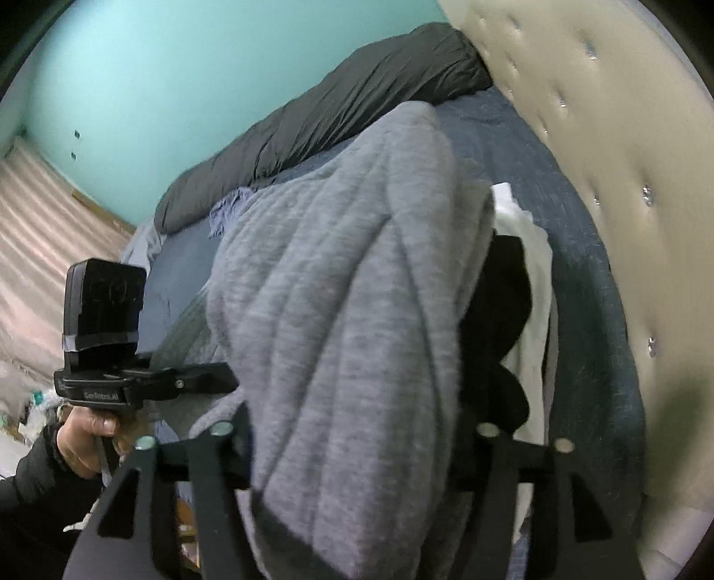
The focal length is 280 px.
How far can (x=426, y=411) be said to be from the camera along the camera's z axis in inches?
2.65

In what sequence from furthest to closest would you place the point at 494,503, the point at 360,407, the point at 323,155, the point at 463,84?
the point at 323,155 > the point at 463,84 > the point at 360,407 > the point at 494,503

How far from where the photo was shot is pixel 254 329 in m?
0.080

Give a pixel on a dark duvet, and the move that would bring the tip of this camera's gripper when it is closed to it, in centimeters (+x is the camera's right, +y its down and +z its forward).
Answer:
(321, 129), offset (-11.7, -61.4, 63.4)

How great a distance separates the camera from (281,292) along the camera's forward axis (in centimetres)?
8.2

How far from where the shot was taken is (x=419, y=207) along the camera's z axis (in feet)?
0.277

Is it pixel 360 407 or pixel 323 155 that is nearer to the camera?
pixel 360 407

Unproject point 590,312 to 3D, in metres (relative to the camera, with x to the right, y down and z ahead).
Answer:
(0.257, 0.008, 0.220)

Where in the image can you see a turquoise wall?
(179,80)

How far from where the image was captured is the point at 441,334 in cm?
7.5

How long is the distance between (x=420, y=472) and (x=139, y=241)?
7.362 feet

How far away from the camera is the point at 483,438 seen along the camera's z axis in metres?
0.069

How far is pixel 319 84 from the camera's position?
0.755m

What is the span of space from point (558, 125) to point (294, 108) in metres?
0.911

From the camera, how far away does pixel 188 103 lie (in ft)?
2.980

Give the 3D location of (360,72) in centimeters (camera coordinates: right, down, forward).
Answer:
(1.0, -71.8, 61.8)

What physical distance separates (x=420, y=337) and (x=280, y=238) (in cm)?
6.1

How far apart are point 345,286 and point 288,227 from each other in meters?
0.036

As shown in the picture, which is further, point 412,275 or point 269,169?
point 269,169
